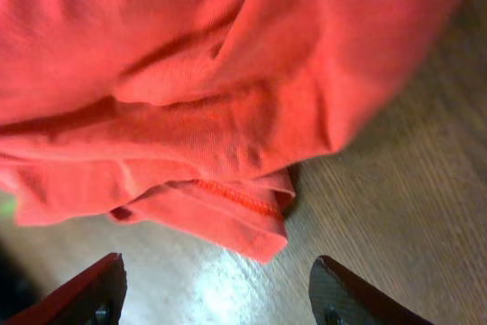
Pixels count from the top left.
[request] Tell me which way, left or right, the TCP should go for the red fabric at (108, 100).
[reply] Confirmed: left.
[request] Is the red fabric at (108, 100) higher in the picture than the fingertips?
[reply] Yes.
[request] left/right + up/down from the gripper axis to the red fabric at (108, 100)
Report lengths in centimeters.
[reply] It's 5.5 cm to the left and 3.8 cm up in the gripper's frame.
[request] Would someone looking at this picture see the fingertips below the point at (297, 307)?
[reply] No.
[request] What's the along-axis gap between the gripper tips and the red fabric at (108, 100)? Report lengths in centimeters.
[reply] That'd be 7.3 cm.
